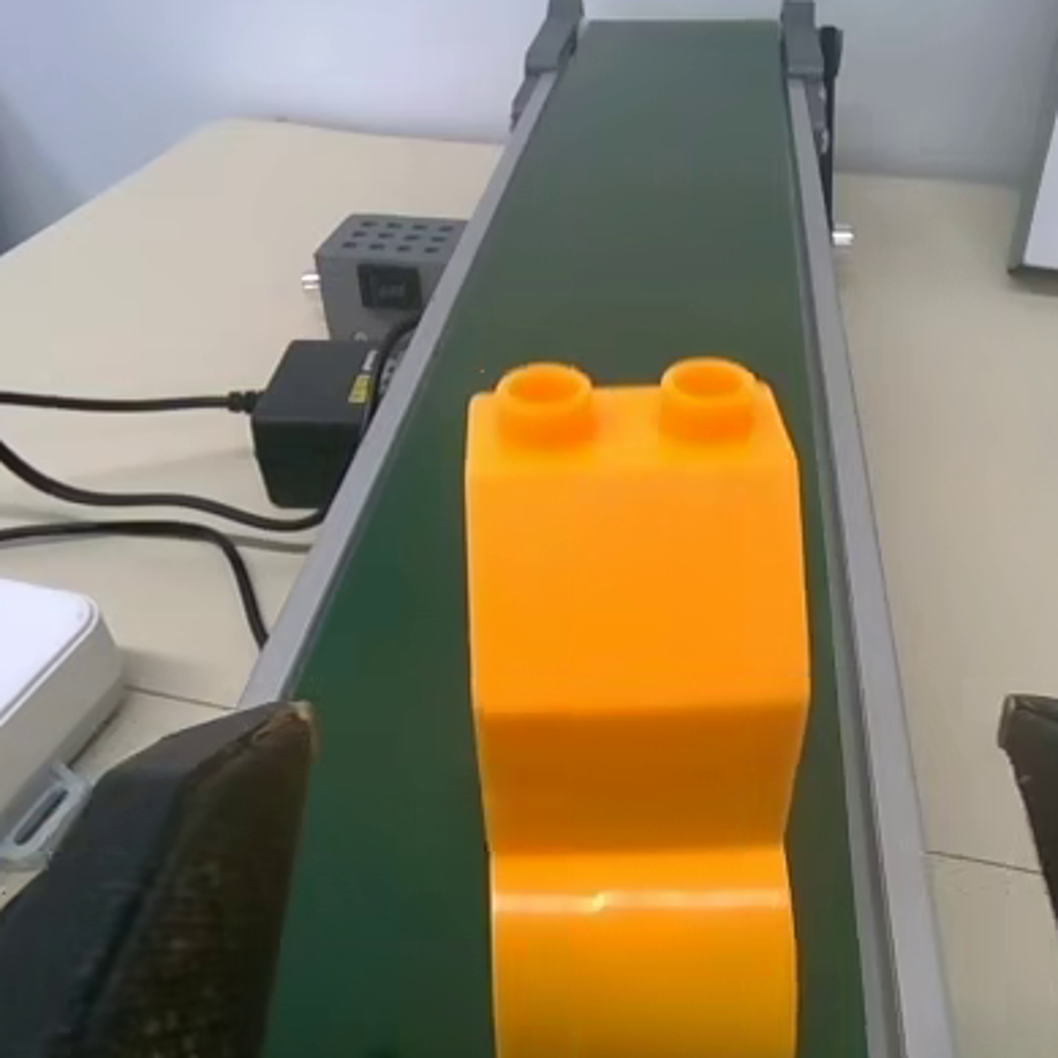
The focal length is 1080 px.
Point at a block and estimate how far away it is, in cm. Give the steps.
Position in the image: (635, 700)
Endpoints: (474, 728), (806, 716)
Span in the image = √((806 - 474)² + (728 - 716)²) = 332 px
True span ≈ 3.2 cm
Depth = focal length × true span / span in the image = 1080 × 3.2 / 332 = 10.4 cm
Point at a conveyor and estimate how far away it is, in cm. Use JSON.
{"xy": [651, 229], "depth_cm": 30.5}
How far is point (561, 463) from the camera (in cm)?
10.0
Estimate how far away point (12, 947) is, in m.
0.061
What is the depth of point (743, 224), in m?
0.307
